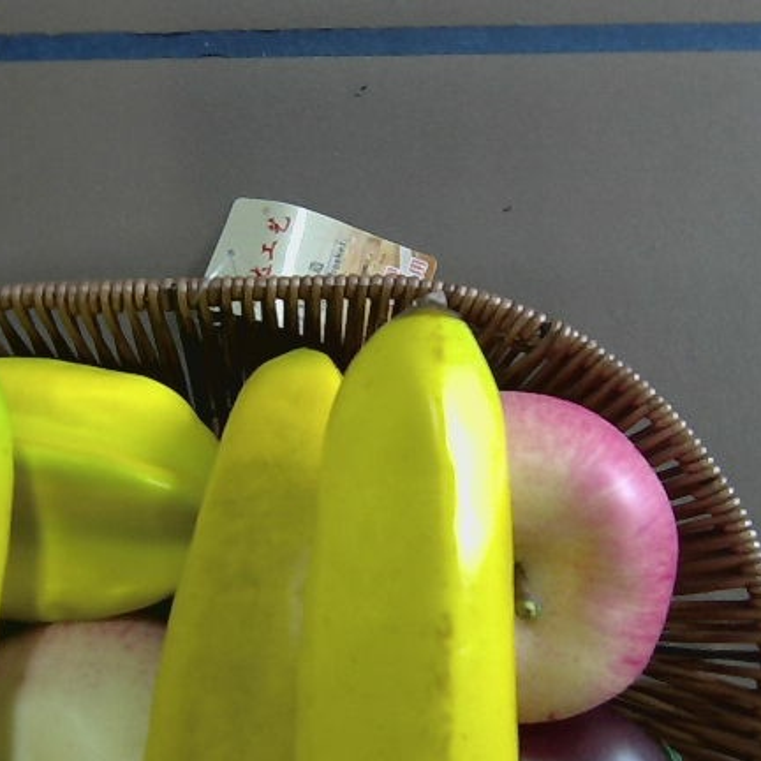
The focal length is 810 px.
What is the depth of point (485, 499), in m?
0.153
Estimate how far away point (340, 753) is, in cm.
14.5
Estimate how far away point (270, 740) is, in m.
0.161
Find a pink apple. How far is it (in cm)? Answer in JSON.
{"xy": [594, 515], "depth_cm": 18.3}
